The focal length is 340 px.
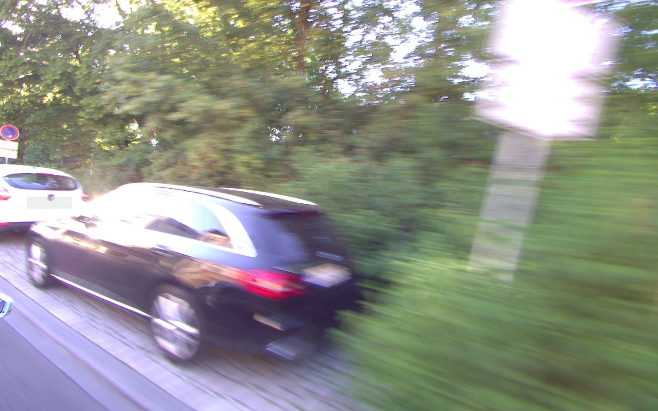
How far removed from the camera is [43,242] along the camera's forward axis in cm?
409

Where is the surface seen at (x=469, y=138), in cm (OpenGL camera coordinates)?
(169, 90, -410)

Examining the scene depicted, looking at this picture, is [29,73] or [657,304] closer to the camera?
[657,304]

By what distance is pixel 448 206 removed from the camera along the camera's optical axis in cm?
388

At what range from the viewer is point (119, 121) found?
12573mm

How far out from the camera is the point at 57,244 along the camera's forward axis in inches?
159

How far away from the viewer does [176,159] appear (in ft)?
29.0

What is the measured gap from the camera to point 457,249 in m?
3.14

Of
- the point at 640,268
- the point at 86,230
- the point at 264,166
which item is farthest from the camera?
the point at 264,166

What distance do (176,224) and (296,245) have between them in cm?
120

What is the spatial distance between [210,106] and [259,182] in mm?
1455

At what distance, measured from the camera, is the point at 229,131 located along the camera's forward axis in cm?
702

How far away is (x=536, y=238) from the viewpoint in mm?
2119

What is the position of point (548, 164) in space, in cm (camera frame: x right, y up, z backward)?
(254, 57, -393)

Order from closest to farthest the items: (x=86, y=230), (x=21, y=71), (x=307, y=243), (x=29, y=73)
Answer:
(x=307, y=243) < (x=86, y=230) < (x=21, y=71) < (x=29, y=73)

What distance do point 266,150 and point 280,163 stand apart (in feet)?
2.54

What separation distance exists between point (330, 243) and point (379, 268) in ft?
2.07

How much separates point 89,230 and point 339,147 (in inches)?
183

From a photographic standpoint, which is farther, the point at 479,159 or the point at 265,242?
the point at 479,159

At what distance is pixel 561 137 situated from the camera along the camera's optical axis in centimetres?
193

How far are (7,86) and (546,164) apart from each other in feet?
49.5

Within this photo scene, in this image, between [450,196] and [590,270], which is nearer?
[590,270]

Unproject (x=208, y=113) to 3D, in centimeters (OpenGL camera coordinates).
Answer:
(-196, 157, -542)
